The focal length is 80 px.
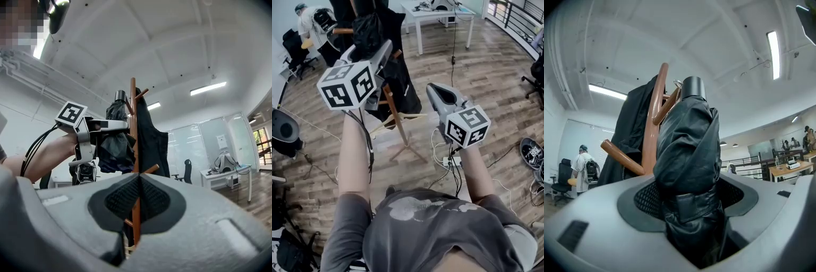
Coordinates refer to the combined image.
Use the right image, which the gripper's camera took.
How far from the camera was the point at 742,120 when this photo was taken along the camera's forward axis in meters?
2.62

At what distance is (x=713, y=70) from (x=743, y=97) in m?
1.81

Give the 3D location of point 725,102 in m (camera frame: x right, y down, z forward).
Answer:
(2.031, -1.543, 3.132)

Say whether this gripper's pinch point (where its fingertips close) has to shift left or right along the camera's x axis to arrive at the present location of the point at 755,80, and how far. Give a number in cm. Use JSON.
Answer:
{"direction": "right", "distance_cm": 266.3}

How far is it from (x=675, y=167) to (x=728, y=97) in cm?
389.6

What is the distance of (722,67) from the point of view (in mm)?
1808

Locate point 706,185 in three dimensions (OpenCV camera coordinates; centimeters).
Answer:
(2.9, 5.6, 8.0)

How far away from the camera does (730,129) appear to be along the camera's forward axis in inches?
117.76

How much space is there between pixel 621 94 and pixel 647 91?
7.204 ft

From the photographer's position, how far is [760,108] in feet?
6.71

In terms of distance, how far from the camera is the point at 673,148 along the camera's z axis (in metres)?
0.09

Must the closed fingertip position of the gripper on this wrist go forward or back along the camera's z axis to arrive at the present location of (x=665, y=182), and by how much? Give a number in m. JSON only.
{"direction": "back", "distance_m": 0.023}

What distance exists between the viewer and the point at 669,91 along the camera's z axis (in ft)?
9.28

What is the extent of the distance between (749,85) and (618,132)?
388.0cm

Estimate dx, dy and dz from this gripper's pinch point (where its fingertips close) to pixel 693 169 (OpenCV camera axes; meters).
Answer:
(-0.007, -0.016, -0.028)

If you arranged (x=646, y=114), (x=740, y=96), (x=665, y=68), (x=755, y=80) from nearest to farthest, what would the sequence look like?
1. (x=646, y=114)
2. (x=665, y=68)
3. (x=755, y=80)
4. (x=740, y=96)

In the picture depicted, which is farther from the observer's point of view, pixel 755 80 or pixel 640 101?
pixel 755 80

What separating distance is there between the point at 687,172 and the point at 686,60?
2.75 metres

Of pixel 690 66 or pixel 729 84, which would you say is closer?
pixel 690 66

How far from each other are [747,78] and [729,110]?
4.901 feet

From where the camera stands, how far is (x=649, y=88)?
26.4 cm

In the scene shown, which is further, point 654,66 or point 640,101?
point 654,66

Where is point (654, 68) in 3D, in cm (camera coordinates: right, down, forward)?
(-82.1, -200.5, 196.7)

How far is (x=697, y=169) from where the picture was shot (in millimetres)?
82

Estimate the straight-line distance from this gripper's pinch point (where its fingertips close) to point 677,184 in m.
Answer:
0.04

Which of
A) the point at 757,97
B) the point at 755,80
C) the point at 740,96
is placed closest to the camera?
the point at 755,80

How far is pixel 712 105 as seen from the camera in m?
3.50
